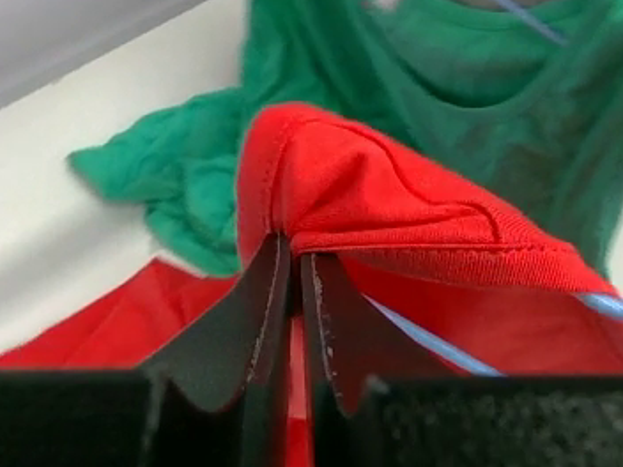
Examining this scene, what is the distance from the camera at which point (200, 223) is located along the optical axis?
22.78 inches

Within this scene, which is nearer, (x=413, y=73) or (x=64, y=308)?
(x=413, y=73)

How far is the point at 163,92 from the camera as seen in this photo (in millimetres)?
690

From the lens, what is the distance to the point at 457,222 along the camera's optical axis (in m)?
0.139

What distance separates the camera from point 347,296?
0.352 feet

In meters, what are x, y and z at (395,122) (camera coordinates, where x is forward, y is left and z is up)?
(0.553, -0.067, 0.089)

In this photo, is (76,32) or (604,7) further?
(76,32)

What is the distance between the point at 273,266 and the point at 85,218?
20.84 inches

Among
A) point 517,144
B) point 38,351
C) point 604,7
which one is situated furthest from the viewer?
point 38,351

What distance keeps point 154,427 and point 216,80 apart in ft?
2.276

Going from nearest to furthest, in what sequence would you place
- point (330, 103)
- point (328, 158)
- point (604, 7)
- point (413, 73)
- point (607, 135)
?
point (328, 158) → point (604, 7) → point (607, 135) → point (413, 73) → point (330, 103)

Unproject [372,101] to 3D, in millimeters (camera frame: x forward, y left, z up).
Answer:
(565, -50, 109)

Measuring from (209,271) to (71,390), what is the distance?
0.562 meters

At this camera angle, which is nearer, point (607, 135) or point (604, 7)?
point (604, 7)

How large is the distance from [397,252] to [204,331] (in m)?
0.053

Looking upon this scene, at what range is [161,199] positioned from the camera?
0.607 metres

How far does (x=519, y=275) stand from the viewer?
0.448 ft

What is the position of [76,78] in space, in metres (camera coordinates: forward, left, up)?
(0.694, 0.240, 0.158)

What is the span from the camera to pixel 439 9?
393 mm

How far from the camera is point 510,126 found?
39.3 cm

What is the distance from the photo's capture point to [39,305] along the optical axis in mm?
572

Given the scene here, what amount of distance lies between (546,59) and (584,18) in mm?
41
